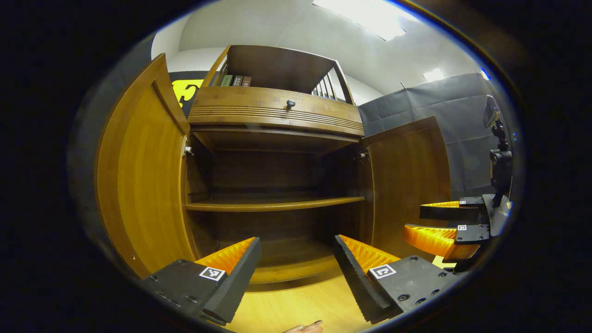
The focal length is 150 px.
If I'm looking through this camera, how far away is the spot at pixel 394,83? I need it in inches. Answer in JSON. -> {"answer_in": 62.8}
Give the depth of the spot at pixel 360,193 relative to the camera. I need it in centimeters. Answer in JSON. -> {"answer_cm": 48.4}
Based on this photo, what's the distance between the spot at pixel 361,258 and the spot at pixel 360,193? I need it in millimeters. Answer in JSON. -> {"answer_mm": 443}
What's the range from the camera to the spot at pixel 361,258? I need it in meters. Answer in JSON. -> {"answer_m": 0.084}
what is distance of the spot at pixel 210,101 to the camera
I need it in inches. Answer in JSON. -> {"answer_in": 13.0}
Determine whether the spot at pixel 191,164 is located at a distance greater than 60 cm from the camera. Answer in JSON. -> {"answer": false}
